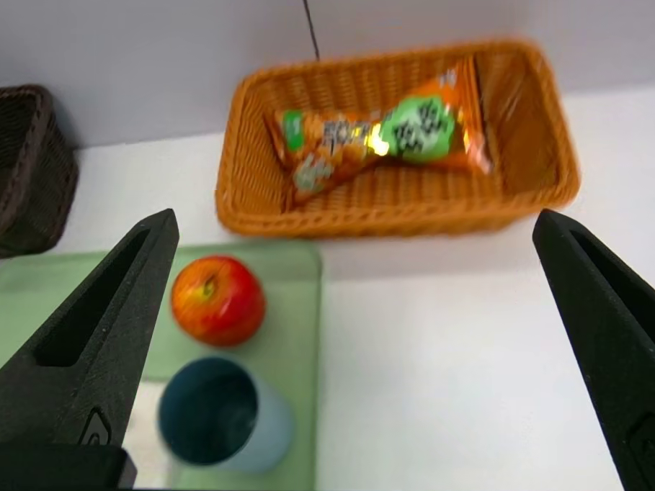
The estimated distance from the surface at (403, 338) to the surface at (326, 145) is 18.5cm.
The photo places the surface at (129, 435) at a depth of 37.7cm.
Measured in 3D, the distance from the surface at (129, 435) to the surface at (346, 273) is 23.2cm.
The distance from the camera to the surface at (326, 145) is 42.8cm.
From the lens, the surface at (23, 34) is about 45.3cm away.
